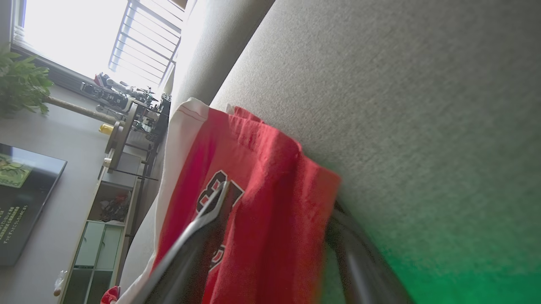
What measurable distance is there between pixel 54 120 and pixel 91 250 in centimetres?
212.2

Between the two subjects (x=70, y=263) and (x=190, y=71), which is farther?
(x=70, y=263)

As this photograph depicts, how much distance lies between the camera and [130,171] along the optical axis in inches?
98.73

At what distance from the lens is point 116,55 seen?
3.182 metres

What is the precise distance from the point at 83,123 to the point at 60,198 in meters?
1.315

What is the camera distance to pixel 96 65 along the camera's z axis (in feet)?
10.476

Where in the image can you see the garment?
[262,236]

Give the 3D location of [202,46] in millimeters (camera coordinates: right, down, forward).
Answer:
(-160, -290, 486)

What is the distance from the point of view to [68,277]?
1.586 m

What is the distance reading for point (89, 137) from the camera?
2837 millimetres

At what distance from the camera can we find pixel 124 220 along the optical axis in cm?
219.6

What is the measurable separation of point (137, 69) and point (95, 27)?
2.413ft

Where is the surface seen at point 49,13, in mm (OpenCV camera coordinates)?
(-3037, -2147, 2616)

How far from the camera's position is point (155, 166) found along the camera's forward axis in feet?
8.382

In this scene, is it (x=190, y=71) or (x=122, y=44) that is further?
(x=122, y=44)

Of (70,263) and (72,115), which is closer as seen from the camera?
(70,263)

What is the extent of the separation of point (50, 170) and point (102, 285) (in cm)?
148.4

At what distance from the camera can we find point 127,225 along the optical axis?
2.109m
